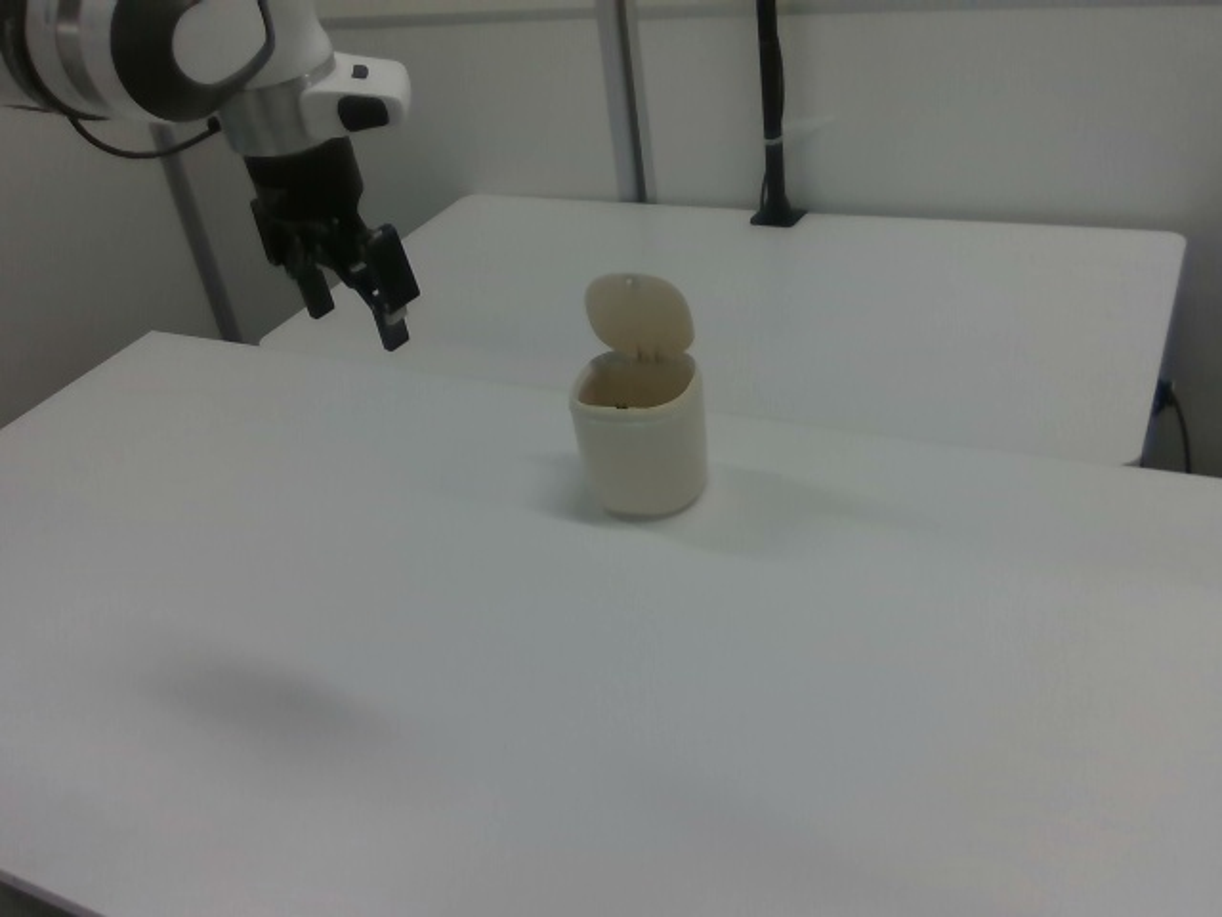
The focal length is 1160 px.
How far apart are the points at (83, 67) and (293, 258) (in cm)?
24.5
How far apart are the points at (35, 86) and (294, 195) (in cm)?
17.2
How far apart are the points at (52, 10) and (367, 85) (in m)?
0.194
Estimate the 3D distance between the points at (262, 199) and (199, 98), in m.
0.145
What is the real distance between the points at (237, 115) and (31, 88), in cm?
12.2
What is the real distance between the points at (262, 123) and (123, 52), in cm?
12.6
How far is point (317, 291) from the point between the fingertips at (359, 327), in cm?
4.9
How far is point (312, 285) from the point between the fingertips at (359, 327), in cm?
5.2
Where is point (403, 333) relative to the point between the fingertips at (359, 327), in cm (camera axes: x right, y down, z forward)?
4.2, 0.9, -3.7
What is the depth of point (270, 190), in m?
0.808
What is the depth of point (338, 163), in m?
0.811
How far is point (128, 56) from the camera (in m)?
0.647
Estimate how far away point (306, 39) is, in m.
0.755
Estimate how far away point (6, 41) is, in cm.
68.1
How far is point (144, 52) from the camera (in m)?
0.649
